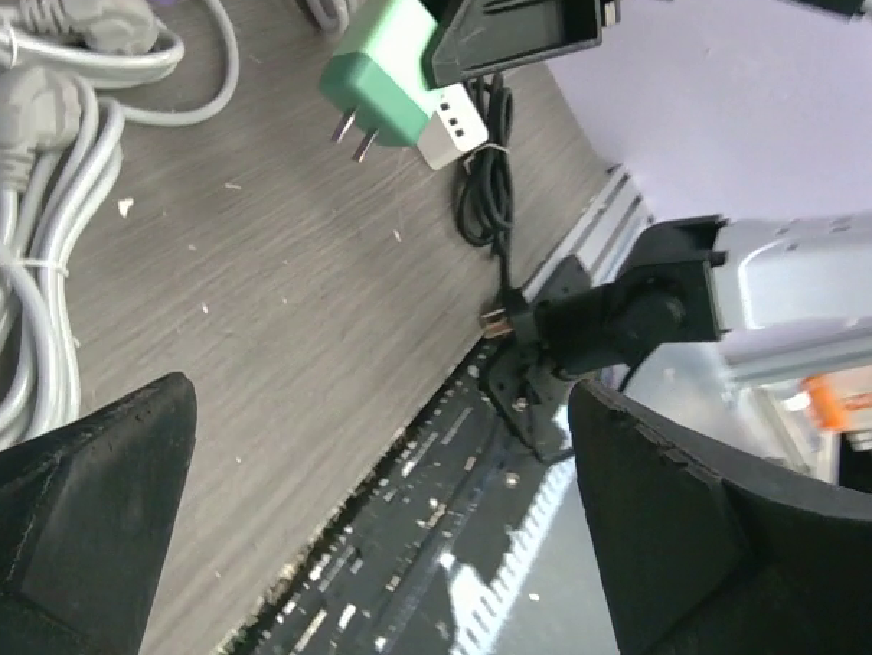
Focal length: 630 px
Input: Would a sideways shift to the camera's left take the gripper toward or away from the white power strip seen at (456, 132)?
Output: away from
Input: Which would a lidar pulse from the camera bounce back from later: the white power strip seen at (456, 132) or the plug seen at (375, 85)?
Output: the white power strip
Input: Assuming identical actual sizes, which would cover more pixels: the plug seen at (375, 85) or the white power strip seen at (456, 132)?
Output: the plug
